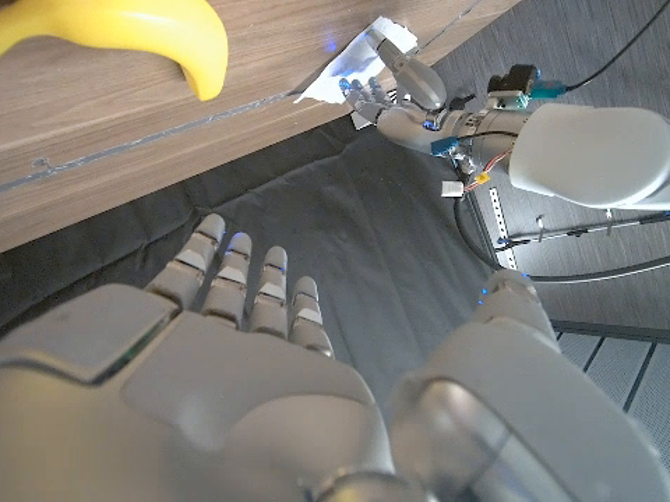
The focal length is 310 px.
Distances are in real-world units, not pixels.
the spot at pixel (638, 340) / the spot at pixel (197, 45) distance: 2.545 m.
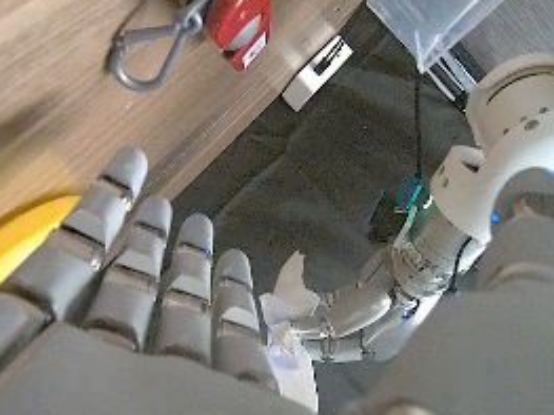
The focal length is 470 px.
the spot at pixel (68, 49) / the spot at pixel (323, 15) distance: 0.524 m.
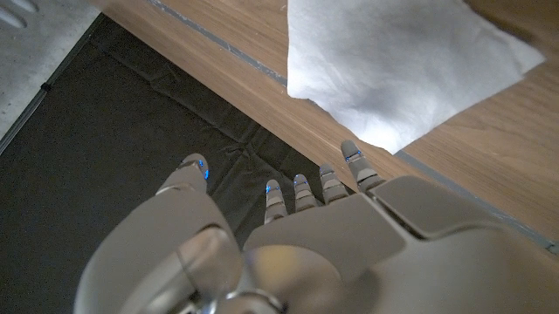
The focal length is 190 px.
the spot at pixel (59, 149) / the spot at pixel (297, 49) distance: 0.856 m.
